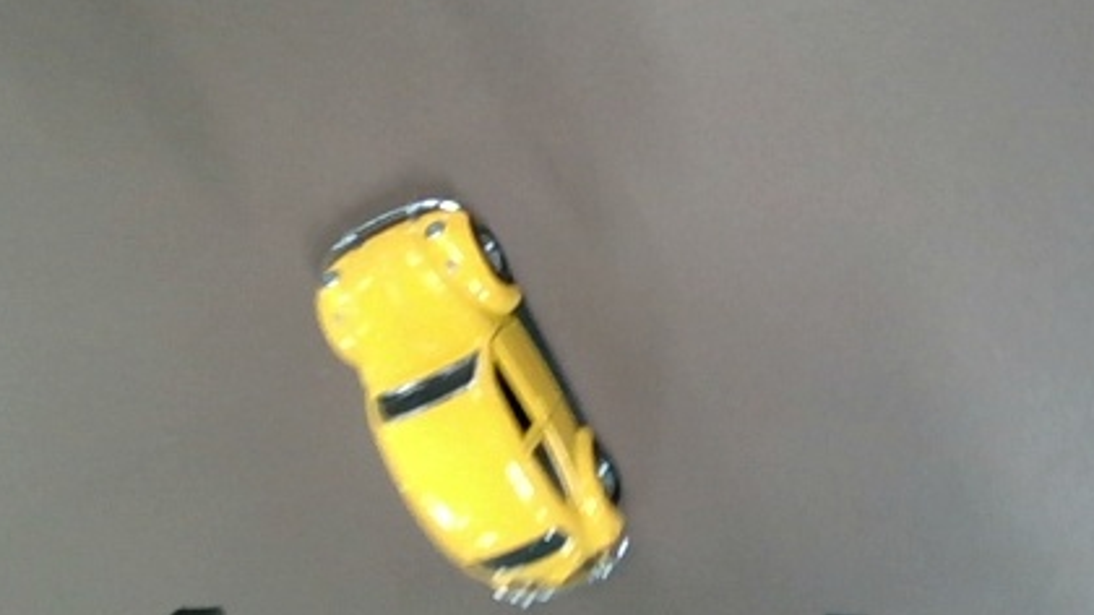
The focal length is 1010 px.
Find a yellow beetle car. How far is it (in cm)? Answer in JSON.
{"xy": [504, 475], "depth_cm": 24.2}
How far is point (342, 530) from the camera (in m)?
0.289
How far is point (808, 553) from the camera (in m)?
0.274
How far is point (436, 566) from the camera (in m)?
0.289
